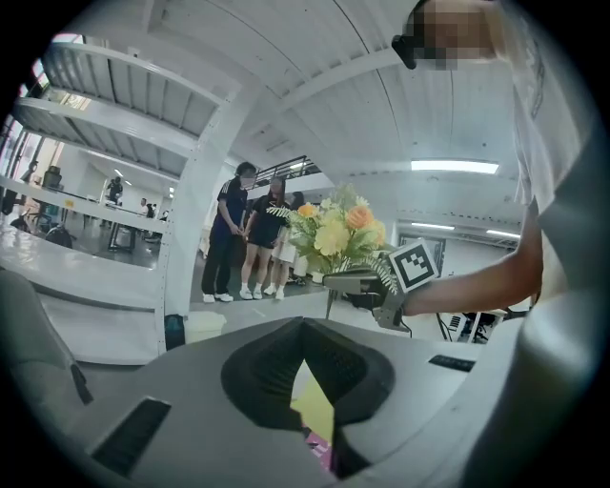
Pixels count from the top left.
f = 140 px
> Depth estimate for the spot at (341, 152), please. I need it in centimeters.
Looks like 229.6 centimeters.
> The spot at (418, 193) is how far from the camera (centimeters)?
Roughly 272.9 centimeters.
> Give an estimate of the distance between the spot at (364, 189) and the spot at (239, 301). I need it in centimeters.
Just about 355.0 centimeters.
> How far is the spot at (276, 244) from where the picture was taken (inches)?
It's about 75.6 inches away.
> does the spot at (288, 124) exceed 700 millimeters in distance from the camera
Yes.
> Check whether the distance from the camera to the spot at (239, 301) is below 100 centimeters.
No.
